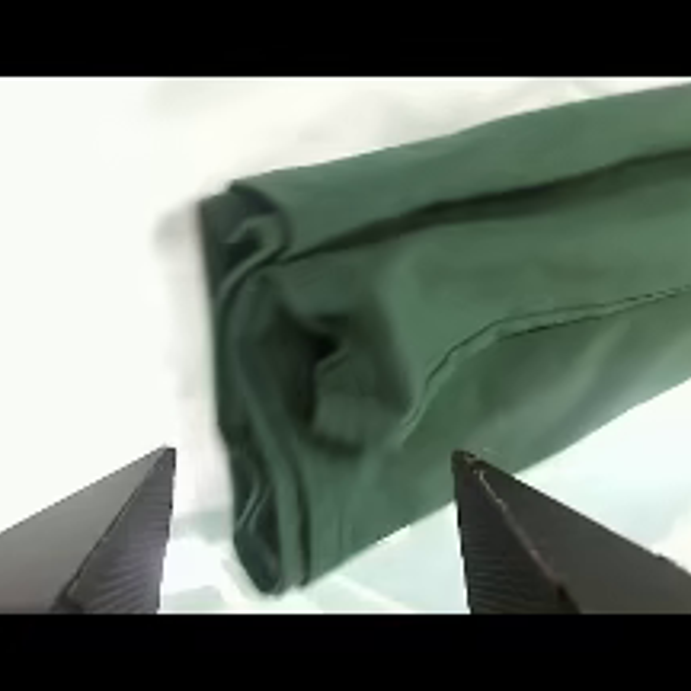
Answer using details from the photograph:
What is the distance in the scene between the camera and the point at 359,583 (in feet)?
1.009

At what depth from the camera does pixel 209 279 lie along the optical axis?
218 millimetres

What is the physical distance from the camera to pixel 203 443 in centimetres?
23.6

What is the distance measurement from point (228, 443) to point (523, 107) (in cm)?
15.6

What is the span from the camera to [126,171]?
19.3 cm

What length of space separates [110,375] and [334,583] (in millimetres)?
136

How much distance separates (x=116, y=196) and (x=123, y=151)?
11 mm

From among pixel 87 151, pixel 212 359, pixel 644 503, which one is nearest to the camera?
pixel 87 151

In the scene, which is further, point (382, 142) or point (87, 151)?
point (382, 142)

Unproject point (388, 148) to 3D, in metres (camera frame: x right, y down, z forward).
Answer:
(0.014, -0.062, 0.242)

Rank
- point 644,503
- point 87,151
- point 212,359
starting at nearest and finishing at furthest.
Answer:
point 87,151 → point 212,359 → point 644,503

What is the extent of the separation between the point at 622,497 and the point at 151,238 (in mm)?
319

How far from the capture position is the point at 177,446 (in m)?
0.231

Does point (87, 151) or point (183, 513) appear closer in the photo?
point (87, 151)

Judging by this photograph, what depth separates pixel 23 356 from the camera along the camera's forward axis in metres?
0.192

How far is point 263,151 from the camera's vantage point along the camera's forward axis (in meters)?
0.216

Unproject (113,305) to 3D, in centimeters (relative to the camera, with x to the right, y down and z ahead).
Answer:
(-6.2, -1.1, 20.3)

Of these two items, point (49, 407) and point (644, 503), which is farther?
point (644, 503)

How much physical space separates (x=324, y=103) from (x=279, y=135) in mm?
17

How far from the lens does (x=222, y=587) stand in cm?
26.1

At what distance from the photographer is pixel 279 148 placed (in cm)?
21.9

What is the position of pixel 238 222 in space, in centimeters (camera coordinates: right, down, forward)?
(-3.0, -3.4, 21.4)
